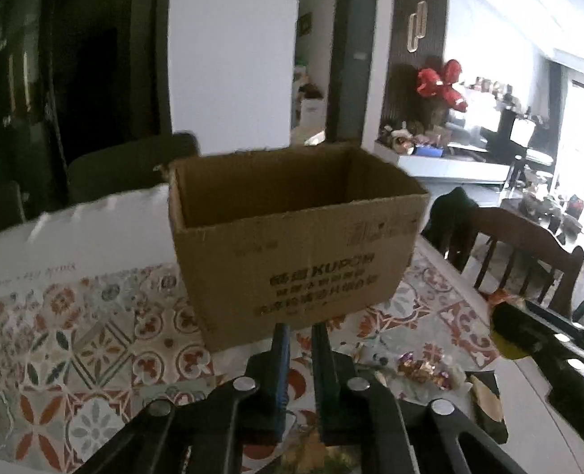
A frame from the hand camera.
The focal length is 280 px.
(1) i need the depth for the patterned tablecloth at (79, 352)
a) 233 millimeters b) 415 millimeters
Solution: a
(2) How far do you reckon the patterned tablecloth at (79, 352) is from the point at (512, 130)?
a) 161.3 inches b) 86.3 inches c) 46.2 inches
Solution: a
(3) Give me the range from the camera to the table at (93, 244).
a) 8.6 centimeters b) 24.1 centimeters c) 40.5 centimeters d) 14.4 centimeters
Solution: c
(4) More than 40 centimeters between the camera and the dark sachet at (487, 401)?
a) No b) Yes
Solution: a
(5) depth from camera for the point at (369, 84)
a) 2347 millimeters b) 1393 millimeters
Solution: a
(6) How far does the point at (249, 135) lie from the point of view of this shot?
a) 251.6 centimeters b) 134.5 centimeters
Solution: b
